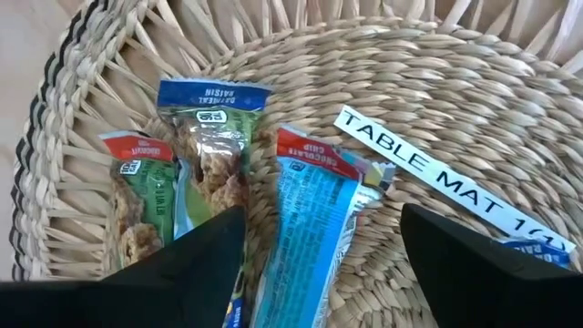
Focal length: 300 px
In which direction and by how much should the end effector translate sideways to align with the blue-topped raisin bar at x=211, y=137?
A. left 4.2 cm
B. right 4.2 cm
A
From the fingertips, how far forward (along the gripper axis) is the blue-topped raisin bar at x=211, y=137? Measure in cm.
1.1 cm
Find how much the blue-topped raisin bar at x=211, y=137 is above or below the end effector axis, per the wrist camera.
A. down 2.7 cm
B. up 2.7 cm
B
